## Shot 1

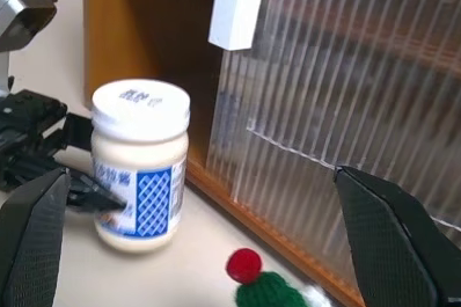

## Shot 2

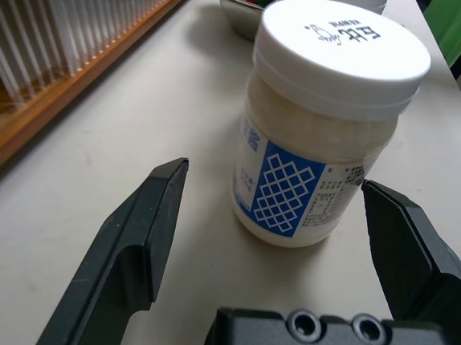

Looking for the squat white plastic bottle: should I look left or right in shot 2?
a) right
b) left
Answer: a
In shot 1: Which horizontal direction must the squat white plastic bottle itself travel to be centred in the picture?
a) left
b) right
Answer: b
